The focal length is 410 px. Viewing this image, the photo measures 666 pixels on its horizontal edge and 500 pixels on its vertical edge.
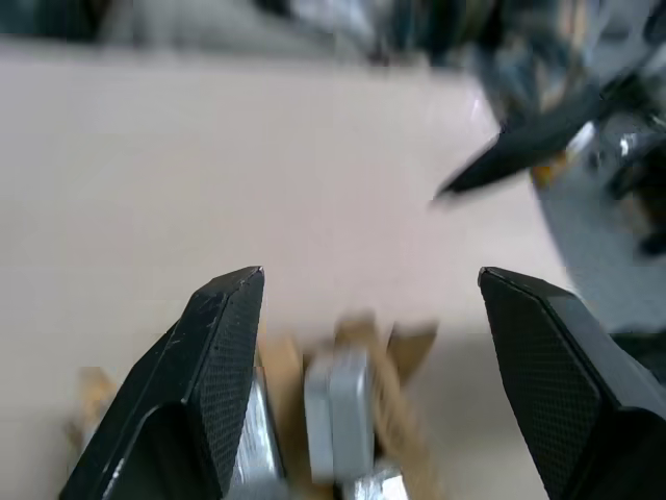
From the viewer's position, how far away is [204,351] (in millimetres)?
64

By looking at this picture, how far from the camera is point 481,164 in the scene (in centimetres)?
15.6

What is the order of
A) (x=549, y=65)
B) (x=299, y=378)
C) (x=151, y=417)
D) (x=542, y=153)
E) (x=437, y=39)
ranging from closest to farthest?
(x=151, y=417) < (x=542, y=153) < (x=299, y=378) < (x=549, y=65) < (x=437, y=39)

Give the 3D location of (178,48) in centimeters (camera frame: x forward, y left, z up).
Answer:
(48.7, 18.5, 24.7)

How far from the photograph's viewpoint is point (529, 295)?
79mm

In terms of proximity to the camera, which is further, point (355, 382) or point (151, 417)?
point (355, 382)

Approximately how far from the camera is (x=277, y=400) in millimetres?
182

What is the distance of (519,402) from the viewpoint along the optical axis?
82 millimetres

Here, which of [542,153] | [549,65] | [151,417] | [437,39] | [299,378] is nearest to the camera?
[151,417]

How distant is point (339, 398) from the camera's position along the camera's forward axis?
0.155 meters

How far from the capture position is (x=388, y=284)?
277mm

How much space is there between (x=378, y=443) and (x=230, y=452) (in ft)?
0.406

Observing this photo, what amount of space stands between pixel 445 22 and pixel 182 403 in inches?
34.16

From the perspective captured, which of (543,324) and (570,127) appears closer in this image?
(543,324)

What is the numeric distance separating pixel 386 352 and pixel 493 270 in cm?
11.3

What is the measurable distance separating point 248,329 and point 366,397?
9.1 centimetres

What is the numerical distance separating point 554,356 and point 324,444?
112 millimetres

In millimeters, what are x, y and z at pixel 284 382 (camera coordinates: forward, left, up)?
(189, 22, -59)

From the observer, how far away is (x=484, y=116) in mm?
424

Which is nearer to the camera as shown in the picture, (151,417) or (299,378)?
(151,417)

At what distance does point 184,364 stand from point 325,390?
103mm

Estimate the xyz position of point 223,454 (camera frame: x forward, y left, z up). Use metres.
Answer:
(0.068, 0.018, -0.034)

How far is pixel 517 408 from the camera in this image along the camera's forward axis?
8.3cm
